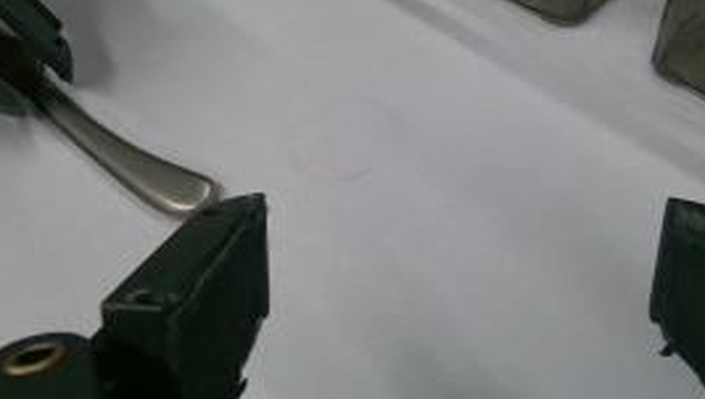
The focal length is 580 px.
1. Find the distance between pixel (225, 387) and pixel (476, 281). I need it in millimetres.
I get 98 millimetres.
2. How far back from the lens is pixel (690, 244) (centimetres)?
Maybe 8.4 centimetres.
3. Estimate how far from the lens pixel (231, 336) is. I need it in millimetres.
It's roughly 83 millimetres from the lens.
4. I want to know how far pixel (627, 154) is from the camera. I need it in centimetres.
Somewhere near 17.7 centimetres.
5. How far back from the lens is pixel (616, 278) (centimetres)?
15.4 centimetres.
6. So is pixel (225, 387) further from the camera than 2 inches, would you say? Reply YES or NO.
YES
